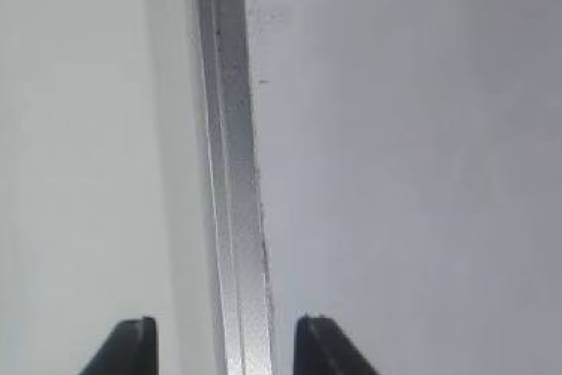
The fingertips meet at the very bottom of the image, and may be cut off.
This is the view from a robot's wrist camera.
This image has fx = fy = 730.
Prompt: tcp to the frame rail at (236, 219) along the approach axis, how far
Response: 0.189 m.

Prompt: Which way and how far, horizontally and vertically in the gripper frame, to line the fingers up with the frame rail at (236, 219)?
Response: 0.006 m to the right and 0.058 m down.

